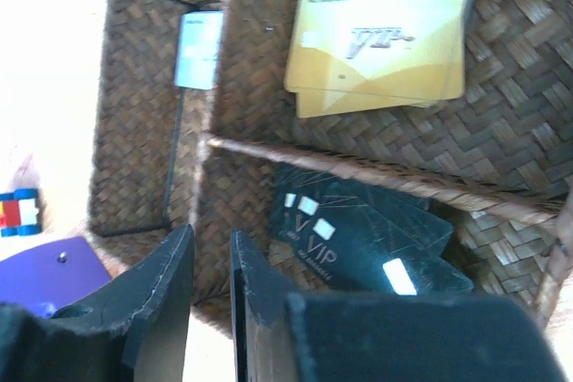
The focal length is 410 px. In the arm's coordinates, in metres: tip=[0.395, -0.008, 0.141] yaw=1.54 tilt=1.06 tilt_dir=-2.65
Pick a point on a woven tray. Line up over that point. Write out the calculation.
Woven tray: at (498, 151)
Going straight down, the gripper lands at: (342, 214)
Error right in the image ≈ 0.072 m
Error up in the image ≈ 0.032 m
Image right, in the arm's axes = (cos(yaw), sin(yaw)) = (cos(1.54), sin(1.54)) = (0.031, 1.000)
Image up, in the arm's axes = (-sin(yaw), cos(yaw)) = (-1.000, 0.031)
Move = error right * image right + error up * image up = 0.072 * (0.031, 1.000) + 0.032 * (-1.000, 0.031) = (-0.030, 0.073) m
Goal = tip + move = (0.395, -0.008) + (-0.030, 0.073) = (0.365, 0.065) m
Length of the move = sqrt((-0.030)^2 + 0.073^2) = 0.079 m
Lined up before moving (within 0.02 m)? 0.079 >= 0.02, so no
